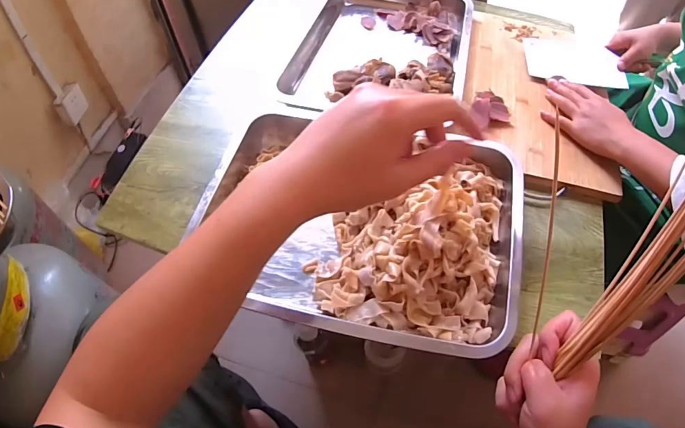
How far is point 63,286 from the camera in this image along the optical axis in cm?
48.9

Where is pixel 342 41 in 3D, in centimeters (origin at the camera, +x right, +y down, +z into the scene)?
(0.1, -28.9, 67.1)

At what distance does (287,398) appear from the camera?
2.917 feet

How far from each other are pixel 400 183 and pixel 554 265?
274 mm

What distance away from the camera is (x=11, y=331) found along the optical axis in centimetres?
39.0

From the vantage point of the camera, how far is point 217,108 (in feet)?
1.96

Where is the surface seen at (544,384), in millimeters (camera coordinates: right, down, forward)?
(148, 128, 269)

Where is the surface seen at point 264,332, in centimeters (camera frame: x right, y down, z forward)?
(-17.7, 27.6, 94.1)

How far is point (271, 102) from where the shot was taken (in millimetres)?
569

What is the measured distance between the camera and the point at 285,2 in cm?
72.7

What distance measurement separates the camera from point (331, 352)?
896 mm

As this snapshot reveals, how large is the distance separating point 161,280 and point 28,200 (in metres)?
0.66

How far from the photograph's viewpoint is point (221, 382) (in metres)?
0.49

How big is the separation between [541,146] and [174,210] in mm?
492

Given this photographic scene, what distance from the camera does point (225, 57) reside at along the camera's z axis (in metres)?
0.65
